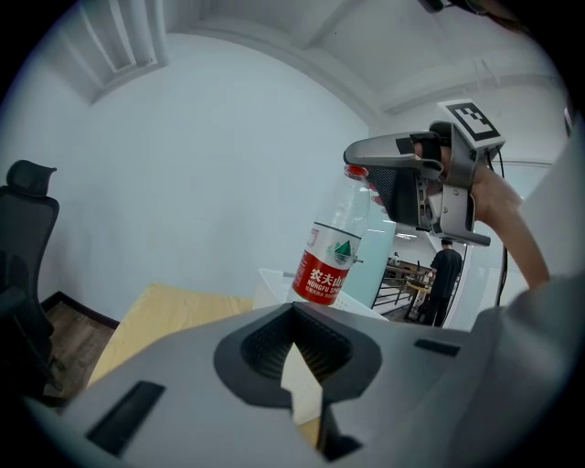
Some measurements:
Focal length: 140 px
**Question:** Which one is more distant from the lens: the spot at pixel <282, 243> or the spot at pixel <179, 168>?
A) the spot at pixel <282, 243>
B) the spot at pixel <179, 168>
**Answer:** A)

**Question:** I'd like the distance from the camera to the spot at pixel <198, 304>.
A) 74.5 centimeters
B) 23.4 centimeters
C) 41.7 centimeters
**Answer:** C)

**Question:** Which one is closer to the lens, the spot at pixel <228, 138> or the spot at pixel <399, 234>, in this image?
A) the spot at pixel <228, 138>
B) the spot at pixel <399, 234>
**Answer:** A)

